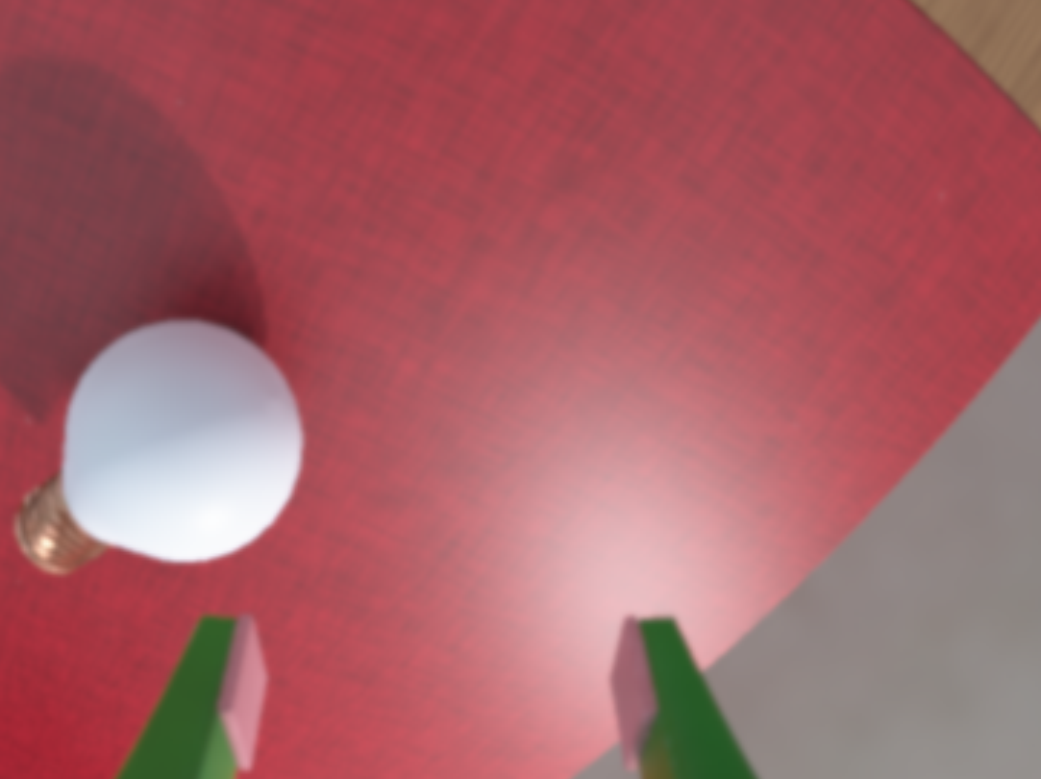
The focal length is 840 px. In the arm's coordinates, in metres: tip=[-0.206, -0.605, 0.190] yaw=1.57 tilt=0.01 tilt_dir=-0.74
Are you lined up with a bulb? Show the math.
Bulb: at (168, 451)
Going straight down, the gripper lands at: (441, 331)
Offset right in the picture ≈ -0.058 m
Offset up in the picture ≈ 0.001 m
Picture right, in the arm's axes = (cos(yaw), sin(yaw)) = (cos(1.57), sin(1.57)) = (0.001, 1.000)
Picture up, in the arm's axes = (-sin(yaw), cos(yaw)) = (-1.000, 0.001)
Move = offset right × picture right + offset up × picture up = -0.058 × (0.001, 1.000) + 0.001 × (-1.000, 0.001) = (-0.001, -0.058) m
Target = tip + move = (-0.206, -0.605) + (-0.001, -0.058) = (-0.207, -0.663) m
Distance to move = √((-0.001)² + (-0.058)²) = 0.058 m
Lined up (within 0.02 m)? 0.058 ≥ 0.02, so no
